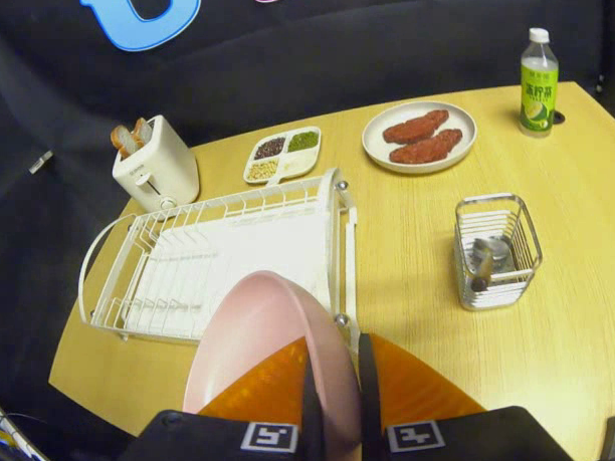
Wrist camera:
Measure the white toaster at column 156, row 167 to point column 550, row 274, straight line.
About 0.652 m
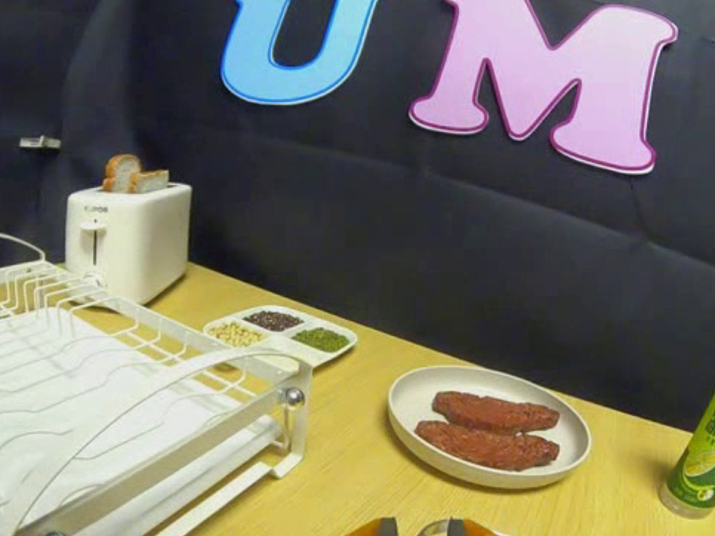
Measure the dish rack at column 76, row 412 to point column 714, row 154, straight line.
About 0.808 m
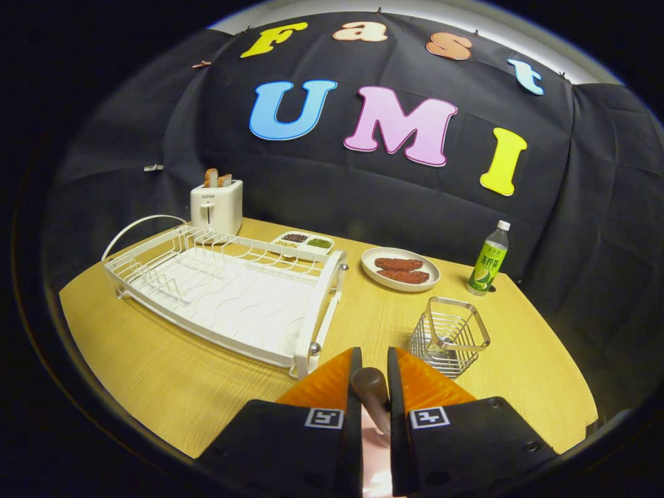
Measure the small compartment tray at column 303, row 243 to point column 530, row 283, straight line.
About 0.982 m
